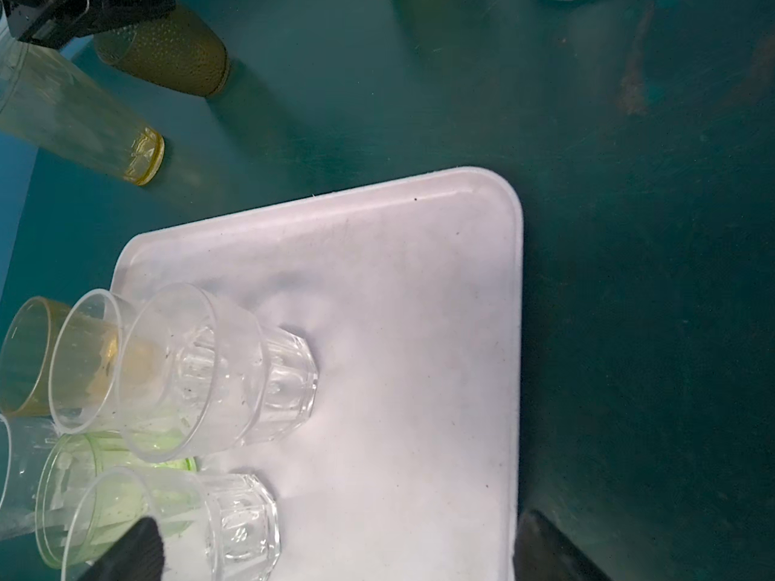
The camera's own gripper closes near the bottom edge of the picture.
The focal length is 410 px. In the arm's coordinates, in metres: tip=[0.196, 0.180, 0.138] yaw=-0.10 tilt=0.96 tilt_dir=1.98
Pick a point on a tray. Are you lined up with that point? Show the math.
Tray: pixel (383, 269)
Going straight down, the gripper lands at: (476, 492)
Gap right in the image ~ -0.041 m
Gap up in the image ~ 0.118 m
Image right, in the arm's axes = (cos(yaw), sin(yaw)) = (cos(-0.10), sin(-0.10)) = (0.995, -0.100)
Image up, in the arm's axes = (-sin(yaw), cos(yaw)) = (0.100, 0.995)
Move = gap right * image right + gap up * image up = -0.041 * (0.995, -0.100) + 0.118 * (0.100, 0.995) = (-0.029, 0.122) m
Goal = tip + move = (0.196, 0.180) + (-0.029, 0.122) = (0.167, 0.302) m
Distance to move = sqrt((-0.029)**2 + 0.122**2) = 0.125 m
Lined up (within 0.02 m)? 0.125 >= 0.02, so no
